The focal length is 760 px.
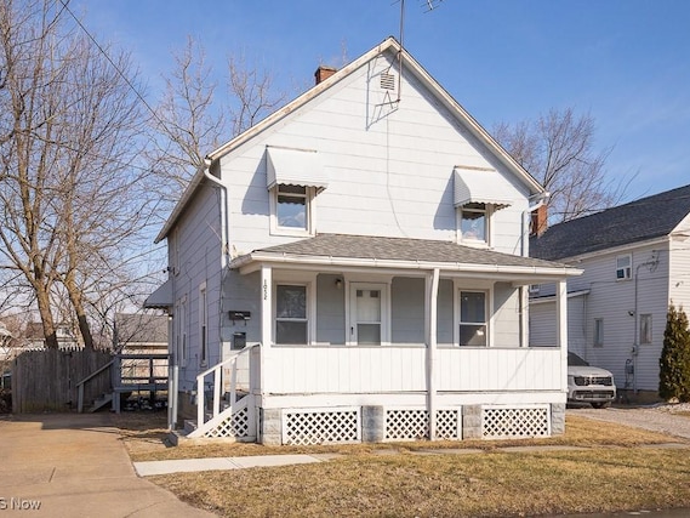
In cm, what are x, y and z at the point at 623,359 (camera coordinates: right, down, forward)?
(1005, 363, 2712)

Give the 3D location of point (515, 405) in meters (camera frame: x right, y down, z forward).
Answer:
(3.50, 3.00, 15.45)

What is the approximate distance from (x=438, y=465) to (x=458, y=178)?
7.67 metres

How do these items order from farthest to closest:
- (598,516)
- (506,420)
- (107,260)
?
(107,260) → (506,420) → (598,516)

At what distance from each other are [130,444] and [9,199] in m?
12.6

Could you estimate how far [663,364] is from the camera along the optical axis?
24360mm

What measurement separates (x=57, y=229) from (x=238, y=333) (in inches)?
453

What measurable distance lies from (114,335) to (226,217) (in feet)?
45.6

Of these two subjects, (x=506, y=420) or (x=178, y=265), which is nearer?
(x=506, y=420)

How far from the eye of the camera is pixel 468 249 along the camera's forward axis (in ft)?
54.6

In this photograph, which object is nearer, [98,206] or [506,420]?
[506,420]

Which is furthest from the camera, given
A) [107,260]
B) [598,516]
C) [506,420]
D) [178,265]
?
[107,260]

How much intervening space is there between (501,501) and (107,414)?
50.5 feet

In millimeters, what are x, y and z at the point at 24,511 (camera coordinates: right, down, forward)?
(-3545, 2794, 8477)

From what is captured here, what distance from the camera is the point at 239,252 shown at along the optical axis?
1538 centimetres

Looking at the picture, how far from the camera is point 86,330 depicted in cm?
2625

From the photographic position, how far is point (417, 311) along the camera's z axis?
16.8m

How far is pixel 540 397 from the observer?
1558cm

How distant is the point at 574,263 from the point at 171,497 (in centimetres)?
2357

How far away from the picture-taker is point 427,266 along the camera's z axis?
14.6m

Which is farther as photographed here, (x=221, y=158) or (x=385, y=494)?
(x=221, y=158)

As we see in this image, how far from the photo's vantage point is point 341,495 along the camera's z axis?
30.4ft

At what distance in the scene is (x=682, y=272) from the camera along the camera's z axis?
2535 centimetres
